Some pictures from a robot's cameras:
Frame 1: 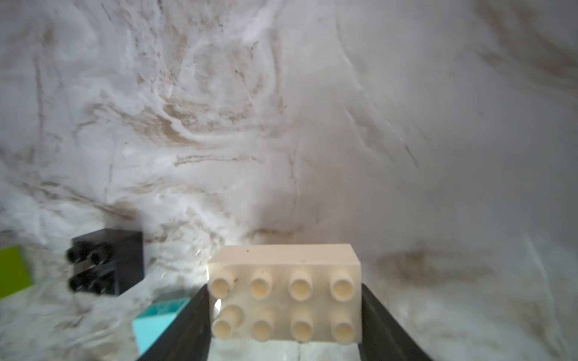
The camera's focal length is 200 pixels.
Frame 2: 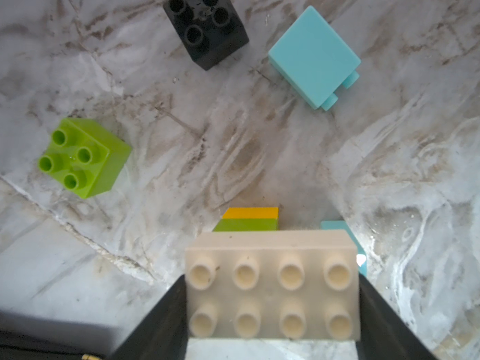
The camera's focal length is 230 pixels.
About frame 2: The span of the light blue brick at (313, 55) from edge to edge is 3.9 cm.
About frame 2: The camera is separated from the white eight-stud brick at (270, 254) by 8.4 cm.
